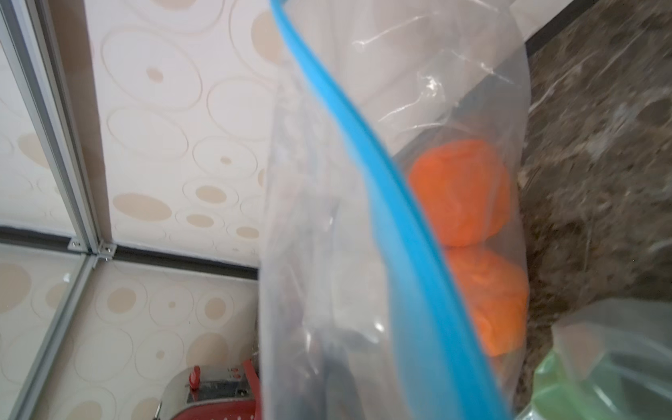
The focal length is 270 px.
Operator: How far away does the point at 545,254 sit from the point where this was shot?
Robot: ~0.219m
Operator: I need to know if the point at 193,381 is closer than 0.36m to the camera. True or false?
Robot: false
